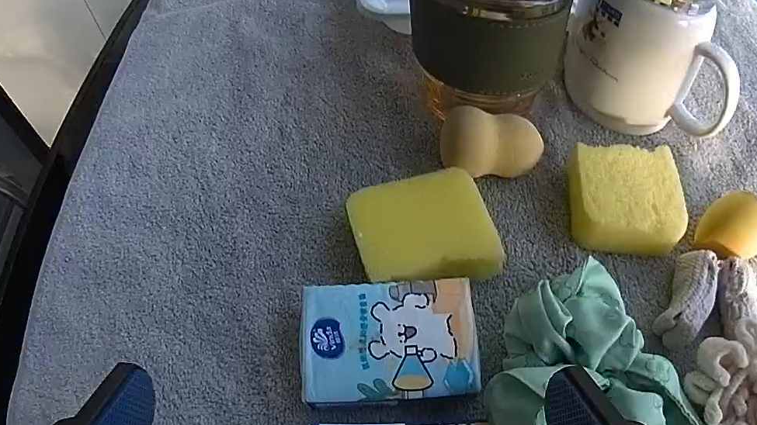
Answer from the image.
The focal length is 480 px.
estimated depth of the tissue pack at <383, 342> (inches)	8
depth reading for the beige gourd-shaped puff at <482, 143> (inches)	9
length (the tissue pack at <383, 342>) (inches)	3
